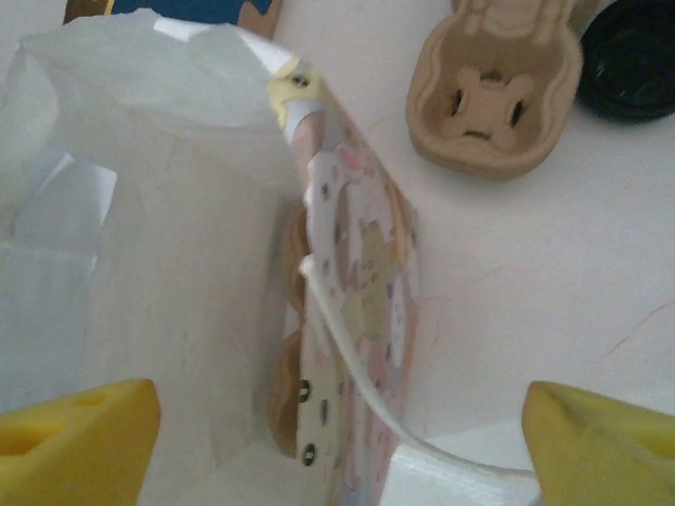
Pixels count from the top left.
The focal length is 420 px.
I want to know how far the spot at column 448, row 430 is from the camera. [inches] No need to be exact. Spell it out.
Fourteen inches

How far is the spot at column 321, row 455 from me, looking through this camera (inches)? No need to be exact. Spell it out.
Five inches

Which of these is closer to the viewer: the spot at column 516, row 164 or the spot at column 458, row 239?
The spot at column 516, row 164

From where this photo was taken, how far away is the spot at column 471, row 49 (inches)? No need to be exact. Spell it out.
Twelve inches

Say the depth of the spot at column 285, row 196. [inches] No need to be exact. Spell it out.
Fourteen inches

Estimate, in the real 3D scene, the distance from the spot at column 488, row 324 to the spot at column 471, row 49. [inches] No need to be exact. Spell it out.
Eight inches

